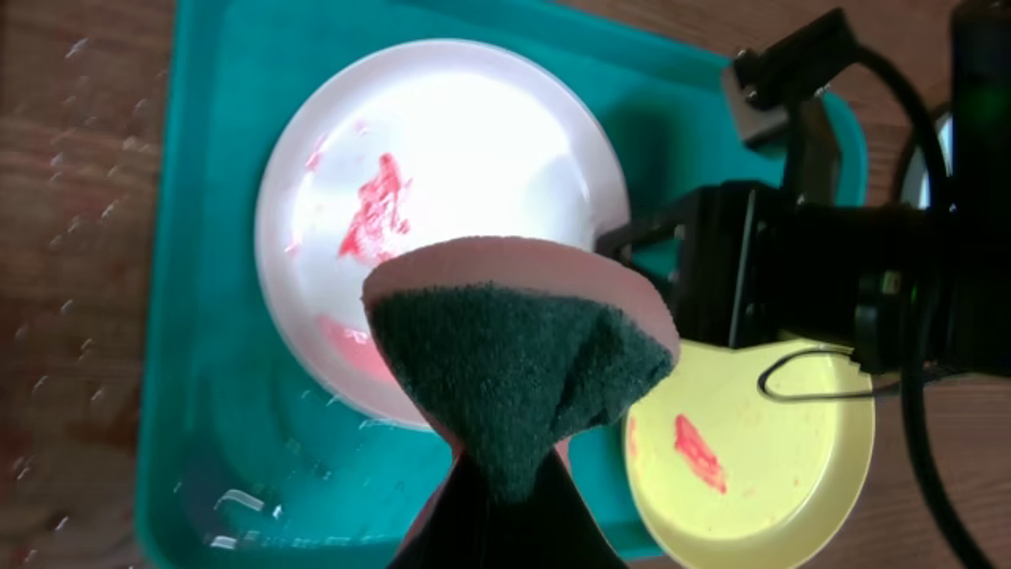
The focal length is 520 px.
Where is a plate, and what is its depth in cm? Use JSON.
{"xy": [444, 144], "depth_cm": 26.0}
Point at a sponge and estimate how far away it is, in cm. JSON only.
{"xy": [525, 332], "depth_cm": 7.2}
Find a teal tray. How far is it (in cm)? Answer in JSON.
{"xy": [332, 474], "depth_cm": 25.6}
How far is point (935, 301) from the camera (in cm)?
16.7
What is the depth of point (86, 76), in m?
0.213
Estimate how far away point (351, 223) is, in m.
0.248
